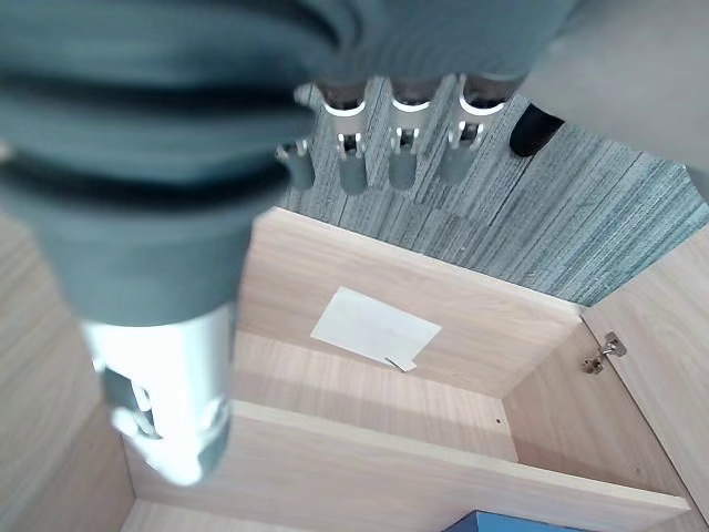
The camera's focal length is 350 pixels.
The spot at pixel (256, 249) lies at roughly 578 millimeters from the camera.
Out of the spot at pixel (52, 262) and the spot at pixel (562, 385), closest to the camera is the spot at pixel (52, 262).
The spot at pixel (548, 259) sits 759 millimeters from the camera.
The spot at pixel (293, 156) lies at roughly 152 millimeters from the camera.
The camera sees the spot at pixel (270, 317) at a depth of 653 millimeters.
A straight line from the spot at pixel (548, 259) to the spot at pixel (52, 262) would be 859 millimeters long.
